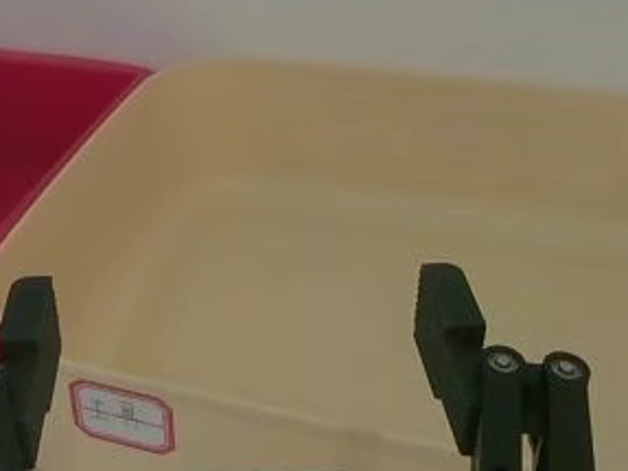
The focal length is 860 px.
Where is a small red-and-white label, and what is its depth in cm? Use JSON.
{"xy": [123, 417], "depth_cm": 24.8}
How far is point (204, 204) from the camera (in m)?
0.460
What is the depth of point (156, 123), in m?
0.438
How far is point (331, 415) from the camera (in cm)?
34.0
